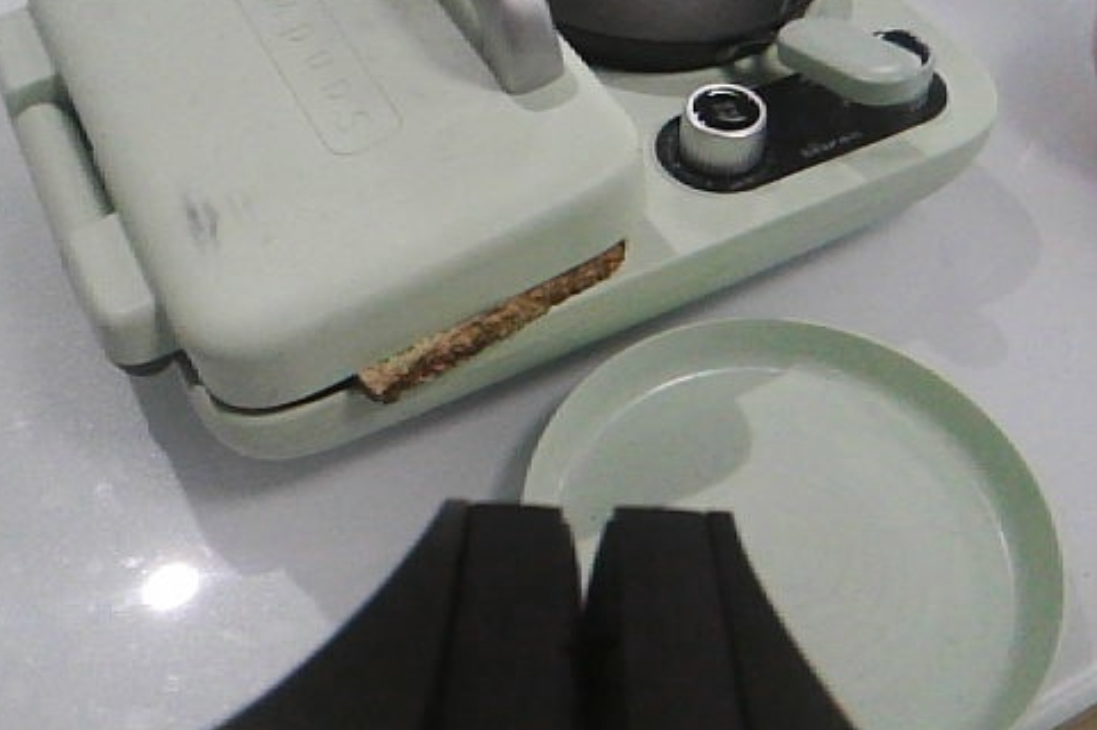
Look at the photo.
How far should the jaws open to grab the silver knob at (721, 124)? 0.032 m
